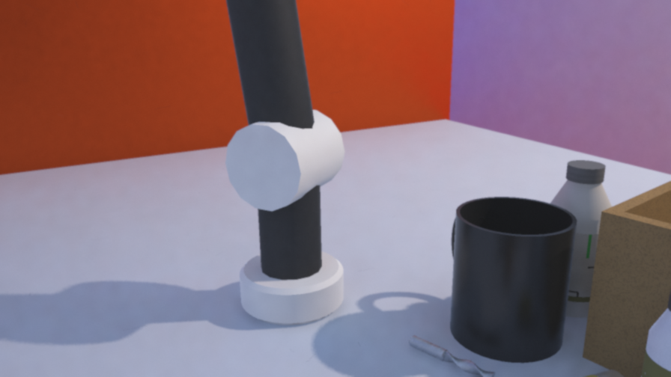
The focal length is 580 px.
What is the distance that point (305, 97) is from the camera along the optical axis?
47.5cm

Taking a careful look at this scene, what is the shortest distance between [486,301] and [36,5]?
0.865 m

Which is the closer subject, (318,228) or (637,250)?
(637,250)

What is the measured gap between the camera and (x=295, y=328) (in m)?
0.495

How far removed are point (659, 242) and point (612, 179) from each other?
21.98 inches

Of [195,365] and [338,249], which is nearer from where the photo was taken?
[195,365]

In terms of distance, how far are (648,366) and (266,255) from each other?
0.300 metres

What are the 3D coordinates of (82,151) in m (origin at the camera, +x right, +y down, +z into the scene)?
(-0.447, -0.066, 1.024)

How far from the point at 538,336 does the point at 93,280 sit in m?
0.427

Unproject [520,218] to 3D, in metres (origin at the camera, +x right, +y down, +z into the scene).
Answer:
(0.158, 0.025, 0.496)

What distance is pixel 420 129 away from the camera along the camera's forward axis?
4.207 feet

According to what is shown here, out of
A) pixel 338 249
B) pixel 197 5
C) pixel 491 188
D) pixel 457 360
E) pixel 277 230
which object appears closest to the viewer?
pixel 457 360

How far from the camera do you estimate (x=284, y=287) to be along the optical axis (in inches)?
19.33

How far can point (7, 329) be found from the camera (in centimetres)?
49.9

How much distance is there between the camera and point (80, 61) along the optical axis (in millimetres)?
986

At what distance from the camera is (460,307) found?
46.0 cm

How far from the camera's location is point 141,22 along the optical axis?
101.6 cm
